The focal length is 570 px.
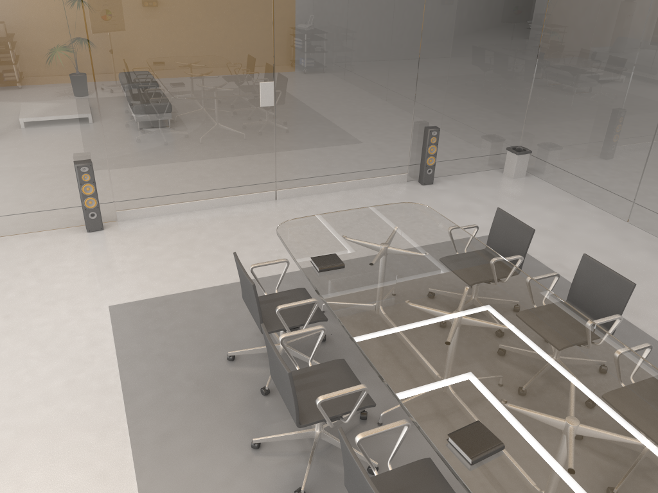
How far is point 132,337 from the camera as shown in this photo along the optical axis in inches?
164

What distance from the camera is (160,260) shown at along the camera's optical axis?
5182 millimetres

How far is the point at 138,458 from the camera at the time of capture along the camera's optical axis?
3.21 meters

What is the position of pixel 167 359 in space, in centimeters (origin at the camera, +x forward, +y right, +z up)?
(396, -112, -78)

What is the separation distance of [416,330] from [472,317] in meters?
0.37

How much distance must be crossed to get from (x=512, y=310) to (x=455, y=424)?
105cm

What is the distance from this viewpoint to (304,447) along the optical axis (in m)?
3.31

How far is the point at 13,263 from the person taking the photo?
5.05 meters

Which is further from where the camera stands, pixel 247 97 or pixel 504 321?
pixel 247 97

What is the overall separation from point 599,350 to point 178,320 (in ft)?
9.58

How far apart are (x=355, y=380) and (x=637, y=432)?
1.40 meters

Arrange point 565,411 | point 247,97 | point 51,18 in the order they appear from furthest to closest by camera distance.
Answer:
point 247,97 → point 51,18 → point 565,411

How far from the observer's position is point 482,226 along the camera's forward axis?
6023 mm

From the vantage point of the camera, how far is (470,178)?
726 centimetres

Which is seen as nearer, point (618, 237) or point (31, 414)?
point (31, 414)

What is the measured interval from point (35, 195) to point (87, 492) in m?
3.38

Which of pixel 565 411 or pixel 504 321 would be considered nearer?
pixel 565 411

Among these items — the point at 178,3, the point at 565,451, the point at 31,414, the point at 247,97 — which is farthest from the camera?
the point at 247,97

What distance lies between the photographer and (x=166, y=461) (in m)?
3.19

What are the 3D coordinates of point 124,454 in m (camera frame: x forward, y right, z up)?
(3.23, -1.16, -1.18)

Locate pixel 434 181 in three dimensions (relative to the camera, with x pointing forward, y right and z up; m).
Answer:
(7.12, 1.32, 0.81)

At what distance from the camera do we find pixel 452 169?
24.0 feet

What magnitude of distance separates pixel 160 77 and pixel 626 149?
192 inches
